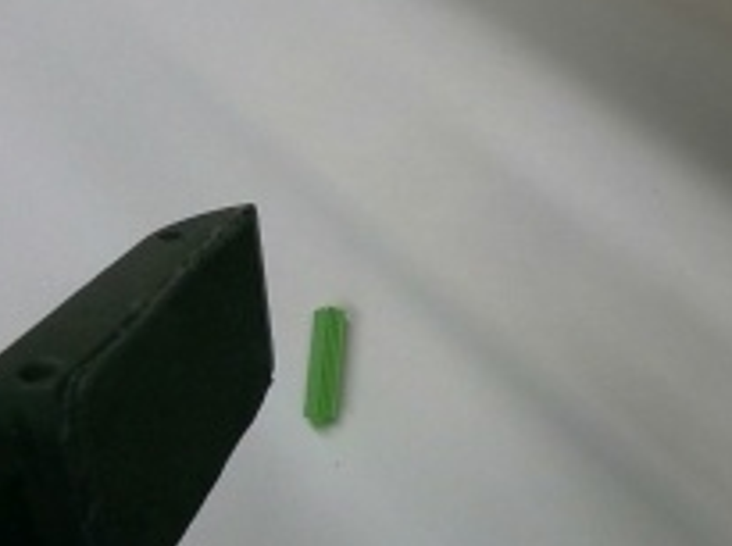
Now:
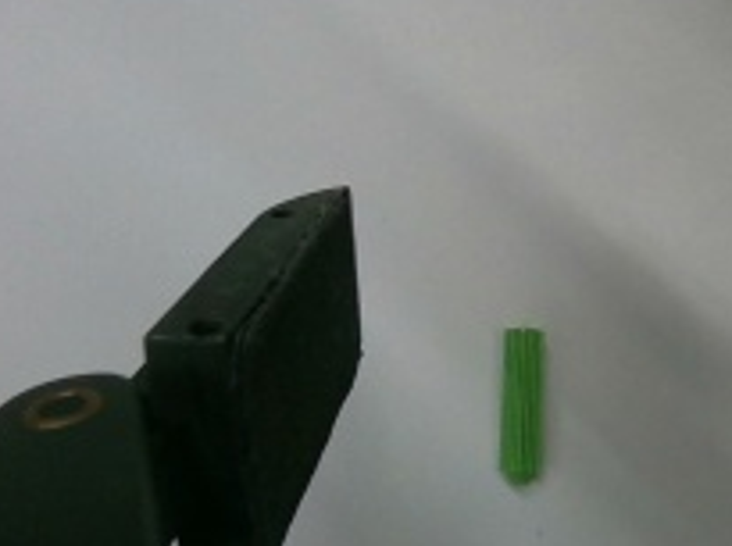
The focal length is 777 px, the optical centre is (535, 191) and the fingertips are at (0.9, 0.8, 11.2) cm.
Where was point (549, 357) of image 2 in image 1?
[352, 329]
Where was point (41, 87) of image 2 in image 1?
out of view
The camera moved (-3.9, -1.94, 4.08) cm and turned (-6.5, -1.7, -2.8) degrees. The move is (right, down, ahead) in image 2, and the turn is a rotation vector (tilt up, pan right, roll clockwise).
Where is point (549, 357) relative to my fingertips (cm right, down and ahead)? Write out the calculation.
Same point in image 1: (352, 329)
Lens distortion: small
Without the rotation = (352, 329) rotated by (6.5, 1.7, 2.8) degrees = (374, 231)
Disparity in x = 374 - 549 = -175 px
Pixels from centre = 374 - 535 = -161 px
Depth = (focal length * move right - pixels from centre * move ahead) / disparity = (777 * (-3.9) - (-161) * 4.08) / (-175) = (-3030.3 - (-656.88)) / (-175) = -2373.42 / (-175) = 13.6 cm
Right of the camera = (x - centre x) * depth / focal length = (549 - 535) * 13.6 / 777 = 0.2 cm
Down from the camera = (y - centre y) * depth / focal length = (357 - 191) * 13.6 / 777 = 2.9 cm
From the fingertips = (right, down, depth) - fingertips = (0.2, 2.9, 13.6) - (0.9, 0.8, 11.2) = (-0.7, 2.1, 2.4) cm
Is that point where the fingertips would close? no
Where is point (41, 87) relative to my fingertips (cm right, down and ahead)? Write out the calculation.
Same point in image 1: out of view, so can't triangulate
Estimated depth ≈ 16.0 cm
Right of the camera = (x - centre x) * depth / focal length = (41 - 535) * 16.0 / 777 = -10.2 cm
Down from the camera = (y - centre y) * depth / focal length = (87 - 191) * 16.0 / 777 = -2.1 cm
From the fingertips = (right, down, depth) - fingertips = (-10.2, -2.1, 16.0) - (0.9, 0.8, 11.2) = (-11.1, -2.9, 4.8) cm
Is that point where the fingertips would close? no
